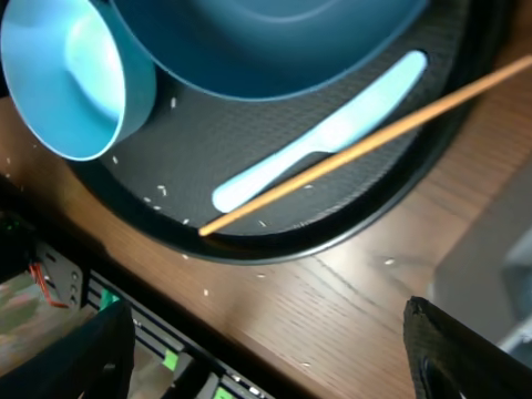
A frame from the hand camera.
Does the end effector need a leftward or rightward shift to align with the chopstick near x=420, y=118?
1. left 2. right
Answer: 2. right
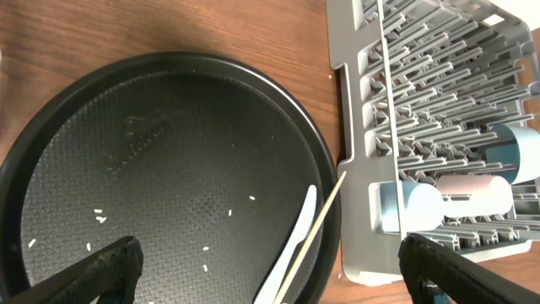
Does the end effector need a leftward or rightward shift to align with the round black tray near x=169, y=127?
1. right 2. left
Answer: 2. left
